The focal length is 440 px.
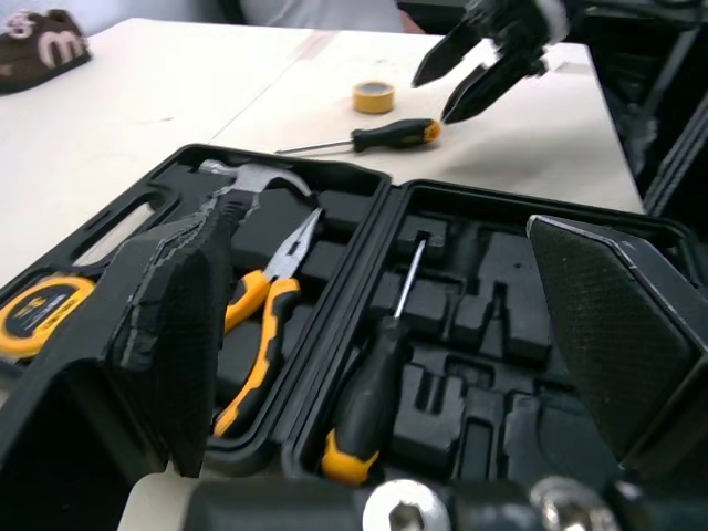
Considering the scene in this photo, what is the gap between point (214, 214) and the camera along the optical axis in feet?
0.288

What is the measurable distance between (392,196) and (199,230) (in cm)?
23.6

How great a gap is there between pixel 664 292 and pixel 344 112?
1.465ft

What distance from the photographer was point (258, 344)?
22.2 centimetres

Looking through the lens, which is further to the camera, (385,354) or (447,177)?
(447,177)

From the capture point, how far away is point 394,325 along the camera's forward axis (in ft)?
0.737

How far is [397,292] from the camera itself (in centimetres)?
24.7

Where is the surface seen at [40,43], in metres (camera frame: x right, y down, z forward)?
(-0.420, -0.295, 0.573)

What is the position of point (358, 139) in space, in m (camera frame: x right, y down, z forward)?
(0.004, -0.114, 0.396)

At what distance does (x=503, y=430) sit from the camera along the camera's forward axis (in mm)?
193

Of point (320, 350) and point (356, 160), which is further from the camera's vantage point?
point (356, 160)

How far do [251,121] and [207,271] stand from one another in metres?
0.429

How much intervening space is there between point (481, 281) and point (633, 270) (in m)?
0.189

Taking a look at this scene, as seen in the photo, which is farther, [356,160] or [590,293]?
[356,160]

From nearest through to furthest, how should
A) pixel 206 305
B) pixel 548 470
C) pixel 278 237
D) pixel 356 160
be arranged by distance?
1. pixel 206 305
2. pixel 548 470
3. pixel 278 237
4. pixel 356 160

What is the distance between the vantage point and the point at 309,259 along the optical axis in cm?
26.6

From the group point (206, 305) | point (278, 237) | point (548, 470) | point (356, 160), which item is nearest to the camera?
point (206, 305)

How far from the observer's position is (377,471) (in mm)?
187

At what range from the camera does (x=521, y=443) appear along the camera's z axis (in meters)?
0.188

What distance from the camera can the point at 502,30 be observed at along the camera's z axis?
1.017 feet

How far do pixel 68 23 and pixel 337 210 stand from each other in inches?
22.99

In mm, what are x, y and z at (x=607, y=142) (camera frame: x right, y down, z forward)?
(239, -115, 405)

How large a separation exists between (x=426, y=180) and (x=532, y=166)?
0.123 metres
